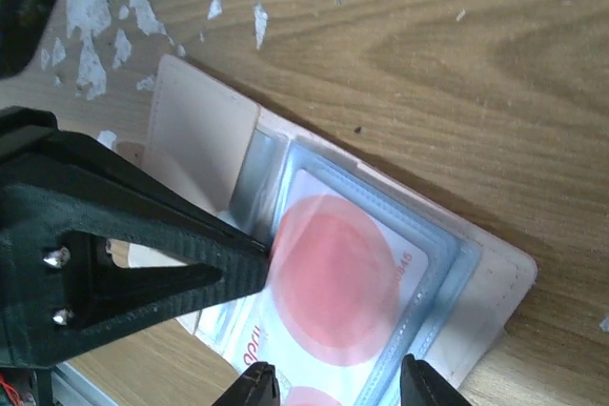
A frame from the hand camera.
The gap from the gripper tips to the beige card holder at [204, 124] is around 0.116 m.
